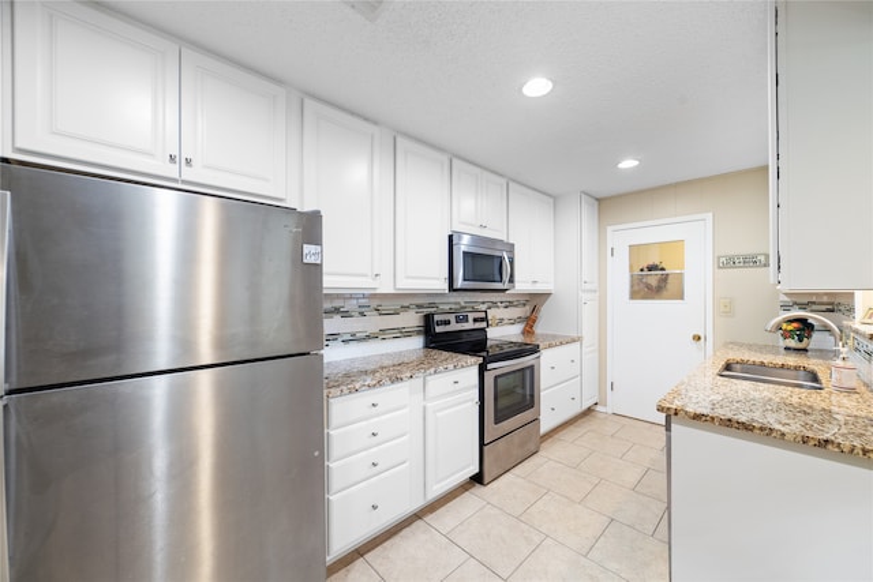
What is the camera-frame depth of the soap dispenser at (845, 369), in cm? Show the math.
Edges: (843, 346), (843, 391)
Actual span across the view ≈ 18.3 cm
Span in the image = 391 - 346 = 45 px
Focal length ≈ 340 px
Depth = focal length · actual span / span in the image = 340 · 18.3 / 45 = 138.3 cm
